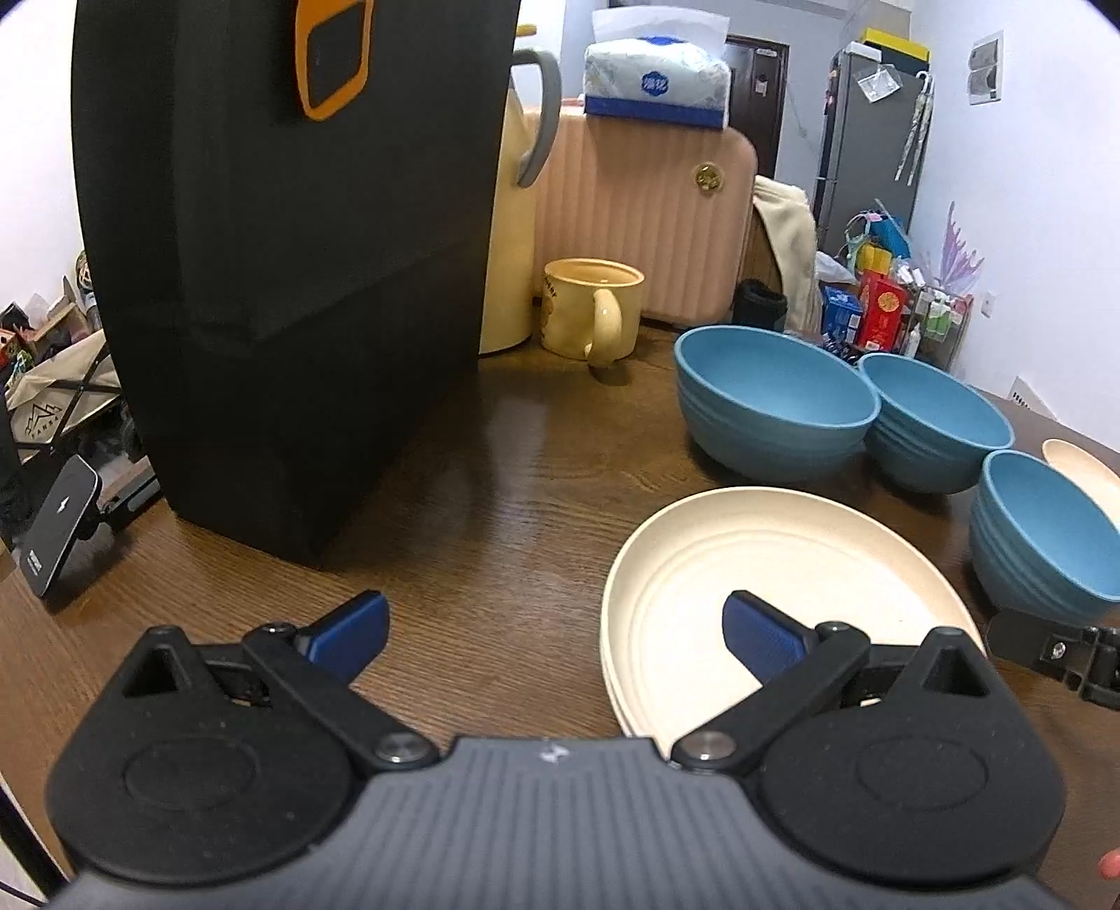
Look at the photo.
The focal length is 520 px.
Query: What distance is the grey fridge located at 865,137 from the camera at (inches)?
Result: Around 84 in.
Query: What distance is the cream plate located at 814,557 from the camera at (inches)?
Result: Around 11 in.
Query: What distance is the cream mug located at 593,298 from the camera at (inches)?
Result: Around 18 in.
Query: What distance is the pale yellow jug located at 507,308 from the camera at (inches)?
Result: Around 18 in.
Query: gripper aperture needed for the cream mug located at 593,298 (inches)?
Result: 4 in or so.
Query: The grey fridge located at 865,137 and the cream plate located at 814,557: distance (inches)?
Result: Estimated: 123 in.
